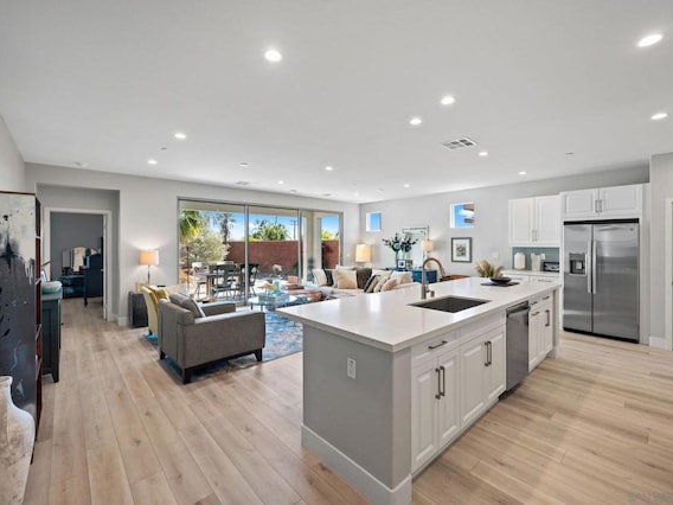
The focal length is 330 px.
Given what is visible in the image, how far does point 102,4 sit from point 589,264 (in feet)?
20.3

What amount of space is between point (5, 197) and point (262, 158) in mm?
3032

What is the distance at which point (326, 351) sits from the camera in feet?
6.80

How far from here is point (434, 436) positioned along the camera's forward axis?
1.98 metres

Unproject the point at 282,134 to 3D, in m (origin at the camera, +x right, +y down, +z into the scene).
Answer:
(-0.61, -1.33, 3.69)

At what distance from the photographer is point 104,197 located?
601 cm

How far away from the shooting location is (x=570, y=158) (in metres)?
4.58

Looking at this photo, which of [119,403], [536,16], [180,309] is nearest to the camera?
[536,16]

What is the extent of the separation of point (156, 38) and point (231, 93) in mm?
742

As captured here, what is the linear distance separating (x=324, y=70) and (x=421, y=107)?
104cm

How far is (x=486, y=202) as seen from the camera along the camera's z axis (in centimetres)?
697

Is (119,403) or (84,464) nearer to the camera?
(84,464)

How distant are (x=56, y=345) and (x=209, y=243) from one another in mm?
3729

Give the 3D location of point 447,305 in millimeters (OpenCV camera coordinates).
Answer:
(1092, 519, 3213)

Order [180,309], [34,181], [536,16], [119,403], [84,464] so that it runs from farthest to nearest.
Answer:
[34,181], [180,309], [119,403], [84,464], [536,16]

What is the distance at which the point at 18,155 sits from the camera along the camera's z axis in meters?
4.29

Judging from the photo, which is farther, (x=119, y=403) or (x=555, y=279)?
(x=555, y=279)

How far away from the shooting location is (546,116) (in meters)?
3.12

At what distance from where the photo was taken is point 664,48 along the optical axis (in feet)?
6.66

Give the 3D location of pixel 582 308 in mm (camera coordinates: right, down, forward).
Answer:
(3802, 869, 5034)

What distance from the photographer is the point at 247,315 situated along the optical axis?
12.6ft

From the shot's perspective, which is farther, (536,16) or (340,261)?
(340,261)

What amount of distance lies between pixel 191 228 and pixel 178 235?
359mm
